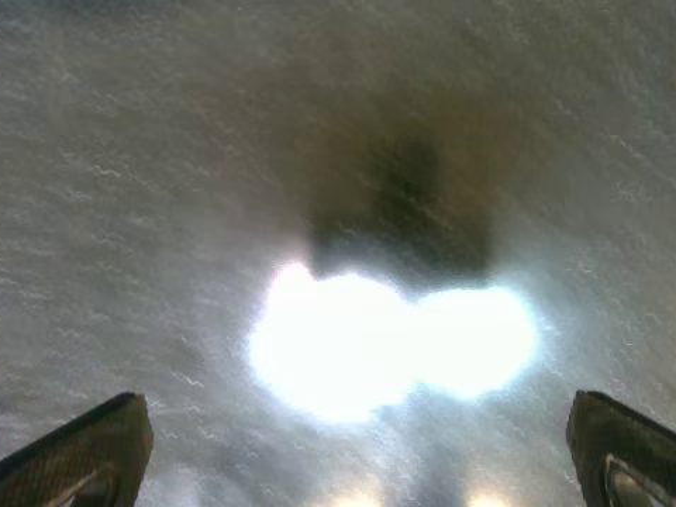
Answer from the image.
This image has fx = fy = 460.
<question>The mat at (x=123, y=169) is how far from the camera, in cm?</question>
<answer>20.1 cm</answer>
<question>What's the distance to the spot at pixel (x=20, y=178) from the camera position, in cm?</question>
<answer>21.0 cm</answer>
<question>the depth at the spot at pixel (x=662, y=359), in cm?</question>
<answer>17.3 cm</answer>
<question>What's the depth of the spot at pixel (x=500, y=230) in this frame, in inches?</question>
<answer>7.0 in</answer>
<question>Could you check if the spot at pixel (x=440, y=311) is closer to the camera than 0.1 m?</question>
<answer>no</answer>
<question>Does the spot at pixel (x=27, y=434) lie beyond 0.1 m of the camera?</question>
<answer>yes</answer>
